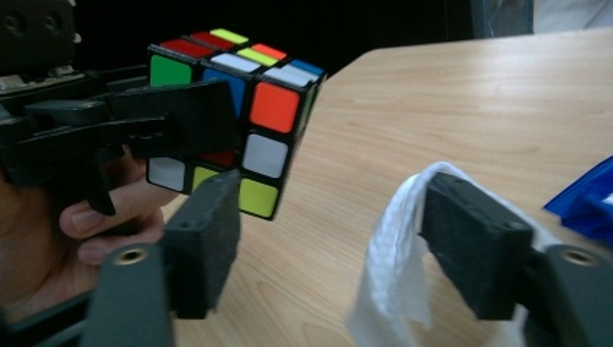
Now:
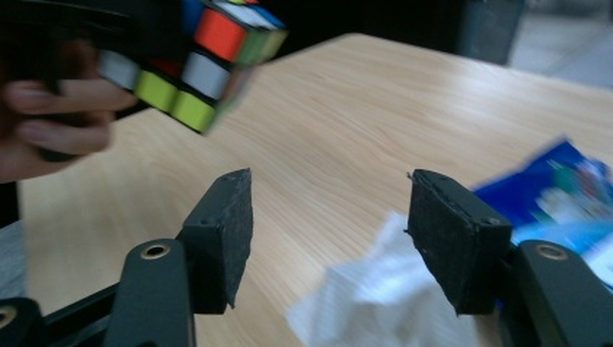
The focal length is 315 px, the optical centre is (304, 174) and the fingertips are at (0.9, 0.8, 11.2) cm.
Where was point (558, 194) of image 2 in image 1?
out of view
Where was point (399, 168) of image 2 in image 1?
[472, 171]
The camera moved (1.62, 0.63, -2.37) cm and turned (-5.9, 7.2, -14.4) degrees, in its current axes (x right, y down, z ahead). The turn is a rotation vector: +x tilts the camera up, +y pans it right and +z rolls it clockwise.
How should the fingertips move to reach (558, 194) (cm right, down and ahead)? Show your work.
Match in image 1: out of view, so can't triangulate
Depth by eye ~ 20.6 cm
Right of the camera ~ 16.8 cm
Down from the camera ~ 1.3 cm
Offset = (right, down, depth) - fingertips = (16.8, 1.3, 20.6) - (0.9, 0.8, 11.2) = (15.9, 0.5, 9.4) cm
Between the fingers? no
